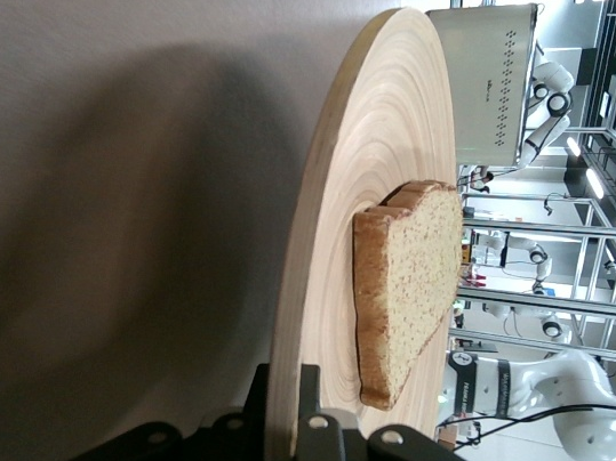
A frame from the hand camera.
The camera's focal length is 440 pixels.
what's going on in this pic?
A dark gripper is at the edge of a round wooden plate with a slice of bread on it, with white robot arms and metal frames in the background.
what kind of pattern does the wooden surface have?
It has curved, concentric wood-grain rings.
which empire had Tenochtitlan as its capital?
The Aztec Empire
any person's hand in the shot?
No, no hand in view.
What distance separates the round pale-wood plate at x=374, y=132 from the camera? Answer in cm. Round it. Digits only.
22
